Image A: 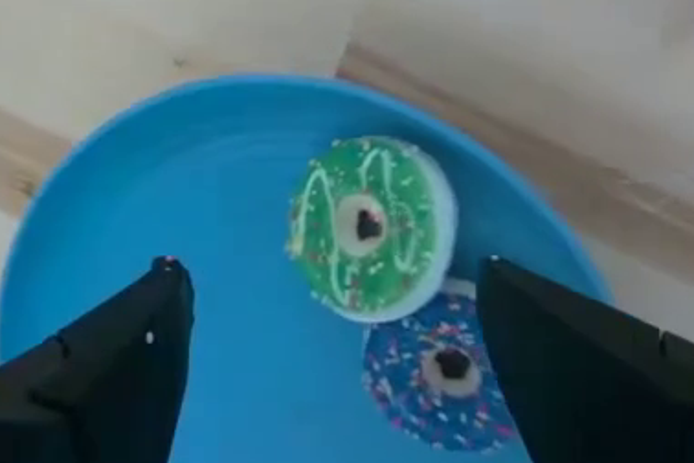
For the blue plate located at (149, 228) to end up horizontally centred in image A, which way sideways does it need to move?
Right

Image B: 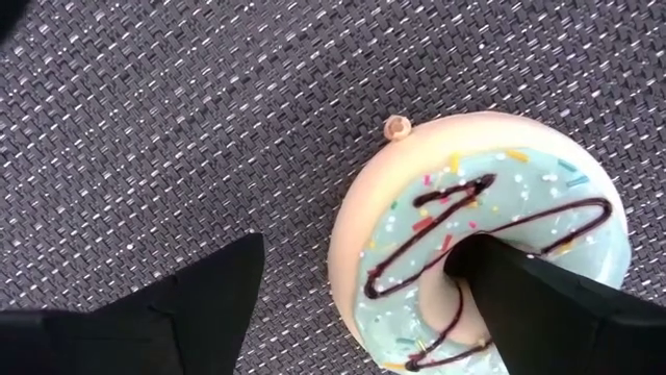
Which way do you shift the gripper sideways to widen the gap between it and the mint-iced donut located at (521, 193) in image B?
Left

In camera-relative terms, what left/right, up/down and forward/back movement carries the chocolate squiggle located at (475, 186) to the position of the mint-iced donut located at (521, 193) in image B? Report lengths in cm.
1.2 cm right, 0.2 cm down, 0.1 cm forward

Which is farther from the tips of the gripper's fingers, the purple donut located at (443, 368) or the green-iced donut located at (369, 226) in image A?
The purple donut

